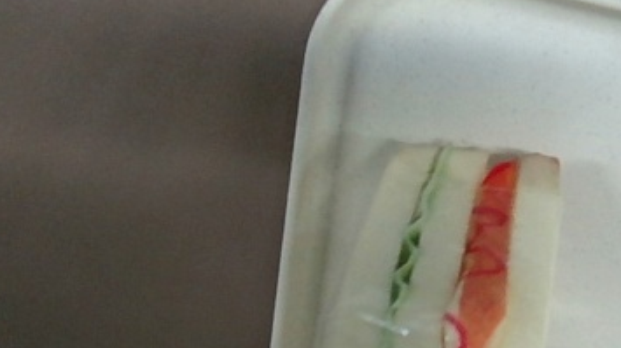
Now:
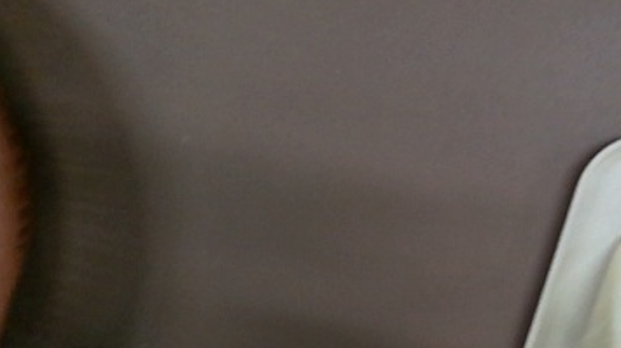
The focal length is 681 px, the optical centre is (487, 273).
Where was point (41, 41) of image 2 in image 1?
out of view
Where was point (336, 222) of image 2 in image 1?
out of view
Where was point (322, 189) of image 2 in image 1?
out of view
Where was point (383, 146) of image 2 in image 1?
out of view
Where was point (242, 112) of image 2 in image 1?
out of view
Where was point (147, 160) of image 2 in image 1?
out of view
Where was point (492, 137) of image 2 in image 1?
out of view
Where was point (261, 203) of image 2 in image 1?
out of view
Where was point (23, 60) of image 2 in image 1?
out of view
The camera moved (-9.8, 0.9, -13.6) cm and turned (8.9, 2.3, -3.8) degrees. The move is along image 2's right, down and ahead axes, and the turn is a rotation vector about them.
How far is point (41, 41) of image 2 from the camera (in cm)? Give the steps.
Match in image 1: out of view, so can't triangulate
Estimated depth ≈ 32.9 cm
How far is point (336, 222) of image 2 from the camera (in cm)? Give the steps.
Match in image 1: out of view, so can't triangulate
Estimated depth ≈ 34.4 cm
